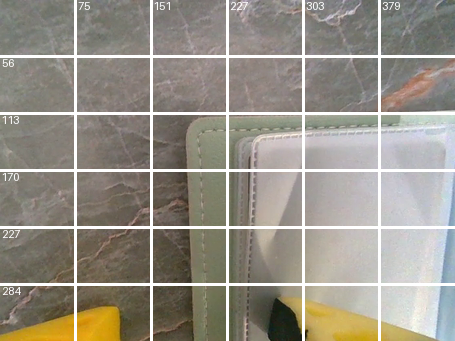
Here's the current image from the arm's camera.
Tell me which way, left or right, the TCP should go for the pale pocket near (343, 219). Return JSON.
{"result": "right"}
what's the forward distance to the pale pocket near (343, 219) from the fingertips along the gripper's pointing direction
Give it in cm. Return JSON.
{"result_cm": 1.2}
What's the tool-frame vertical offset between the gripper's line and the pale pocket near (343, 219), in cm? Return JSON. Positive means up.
{"up_cm": 2.5}
